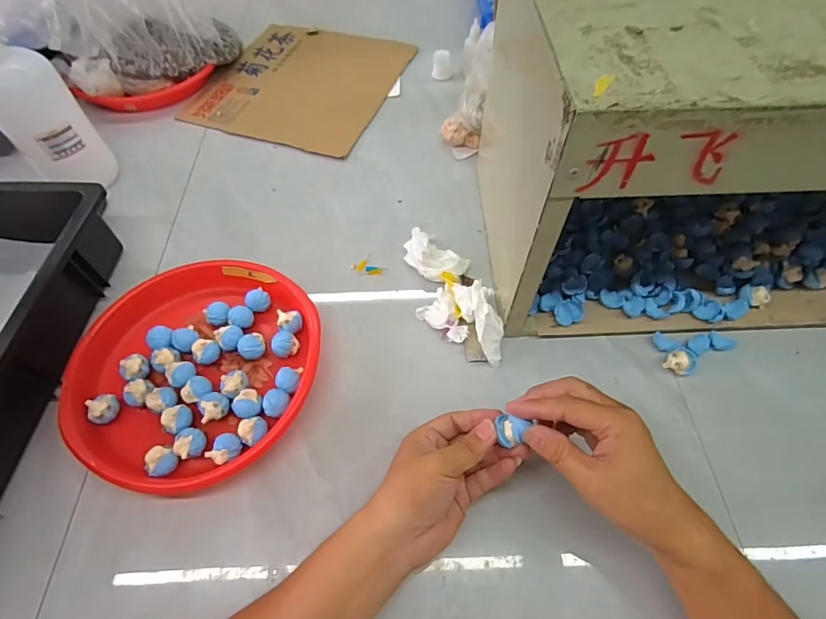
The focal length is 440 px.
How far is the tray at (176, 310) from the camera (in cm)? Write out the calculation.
Opposite edges: (62, 377), (315, 377)
True size ≈ 27.1 cm
Size in pixels = 315 - 62 = 253 px
Depth = focal length * true size / size in pixels = 440 * 27.1 / 253 = 47.1 cm
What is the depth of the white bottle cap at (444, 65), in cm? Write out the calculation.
Opposite edges: (442, 49), (442, 81)
True size ≈ 5.6 cm
Size in pixels = 81 - 49 = 32 px
Depth = focal length * true size / size in pixels = 440 * 5.6 / 32 = 77.0 cm
